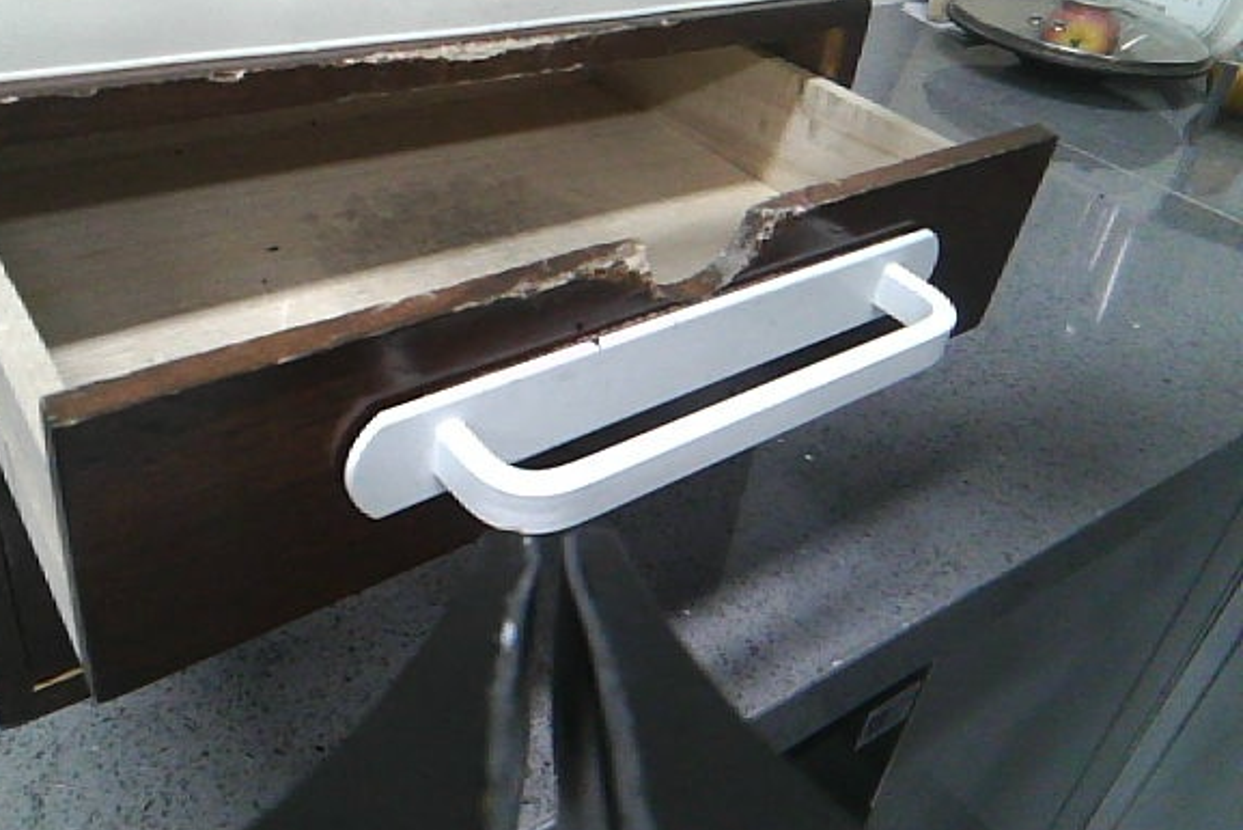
Camera distance of the drawer seen at [197, 298], in cm? Round it. Answer: 33 cm.
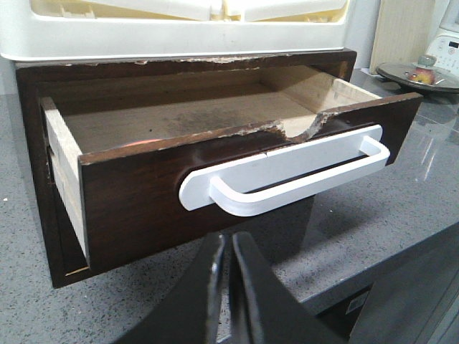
Camera distance of the drawer seen at [130, 139], in cm? Round it. Answer: 33 cm.
